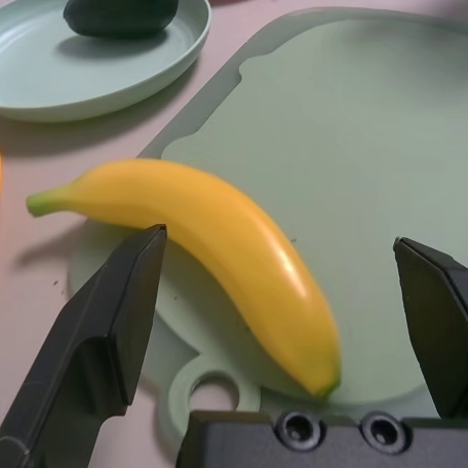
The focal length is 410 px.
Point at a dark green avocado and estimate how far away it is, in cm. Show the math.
Position in the image: (125, 7)
Opposite edges: (65, 7), (177, 7)
Apparent span = 177 - 65 = 112 px
Real span ≈ 8.7 cm
Distance from the camera = focal length × real span / apparent span = 410 × 8.7 / 112 = 31.8 cm
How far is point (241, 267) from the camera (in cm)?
16.0
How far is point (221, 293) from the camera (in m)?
0.185
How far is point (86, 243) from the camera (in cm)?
21.2
